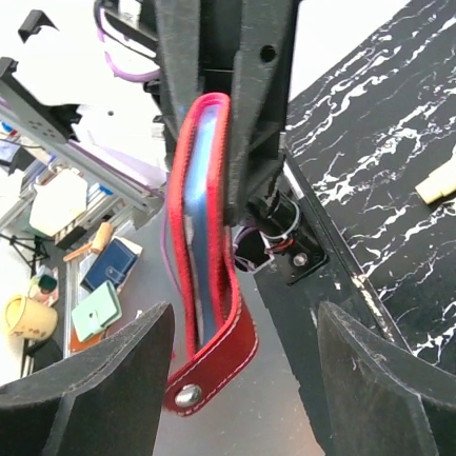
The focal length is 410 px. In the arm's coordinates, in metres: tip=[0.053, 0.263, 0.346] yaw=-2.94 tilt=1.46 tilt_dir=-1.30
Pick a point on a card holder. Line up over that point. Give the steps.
Card holder: pixel (212, 365)
Where the gripper would land: (244, 311)
Error right in the image ~ -0.019 m
Error up in the image ~ -0.016 m
Image right, in the arm's axes = (cos(yaw), sin(yaw)) = (cos(-2.94), sin(-2.94)) = (-0.980, -0.200)
Image up, in the arm's axes = (-sin(yaw), cos(yaw)) = (0.200, -0.980)
Move = error right * image right + error up * image up = -0.019 * (-0.980, -0.200) + (-0.016) * (0.200, -0.980) = (0.015, 0.019) m
Goal = tip + move = (0.053, 0.263) + (0.015, 0.019) = (0.068, 0.282) m
Distance to move = sqrt(0.015**2 + 0.019**2) = 0.024 m
Lined up before moving (within 0.02 m)? 0.024 >= 0.02, so no
